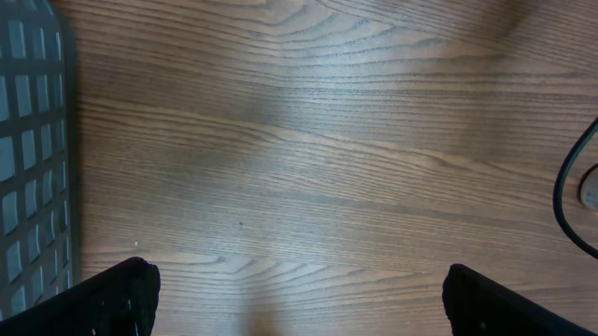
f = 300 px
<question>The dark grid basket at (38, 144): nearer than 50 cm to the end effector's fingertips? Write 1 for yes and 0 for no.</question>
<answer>1</answer>
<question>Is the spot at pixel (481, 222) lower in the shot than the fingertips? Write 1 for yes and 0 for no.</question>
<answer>0</answer>
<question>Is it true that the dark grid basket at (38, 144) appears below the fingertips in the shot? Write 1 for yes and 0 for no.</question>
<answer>0</answer>
